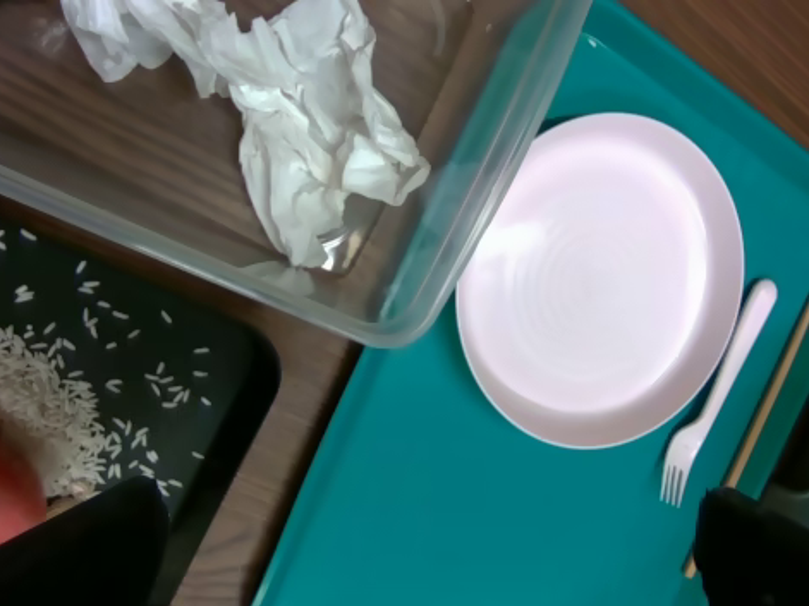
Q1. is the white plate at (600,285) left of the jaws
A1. No.

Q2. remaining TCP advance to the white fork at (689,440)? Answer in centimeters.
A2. 21.8 centimeters.

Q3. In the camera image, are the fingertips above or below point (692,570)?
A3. Above.

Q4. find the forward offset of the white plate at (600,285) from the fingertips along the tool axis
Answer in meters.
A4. 0.230 meters.

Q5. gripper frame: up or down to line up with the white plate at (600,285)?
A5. Down.

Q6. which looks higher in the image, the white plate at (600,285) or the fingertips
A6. The white plate at (600,285).

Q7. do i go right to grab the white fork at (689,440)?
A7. Yes.

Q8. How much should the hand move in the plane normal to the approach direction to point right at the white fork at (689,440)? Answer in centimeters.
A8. Right 16.8 centimeters, down 16.3 centimeters.

